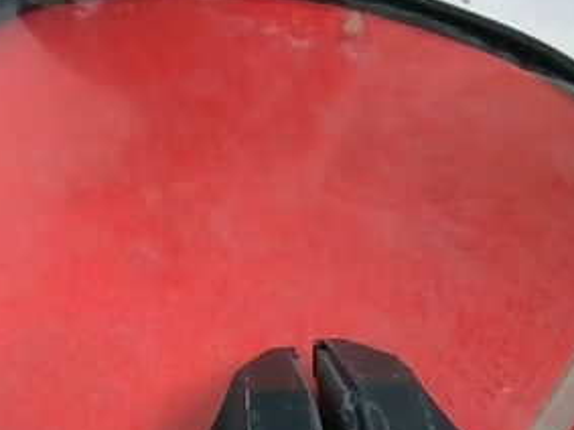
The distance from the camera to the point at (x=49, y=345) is 11.1 centimetres.
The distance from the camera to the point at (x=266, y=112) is 15.3 centimetres.
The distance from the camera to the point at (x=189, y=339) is 11.4 centimetres.
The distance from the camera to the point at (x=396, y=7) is 17.8 centimetres.
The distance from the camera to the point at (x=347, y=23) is 17.2 centimetres.
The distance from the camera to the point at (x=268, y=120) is 15.2 centimetres.
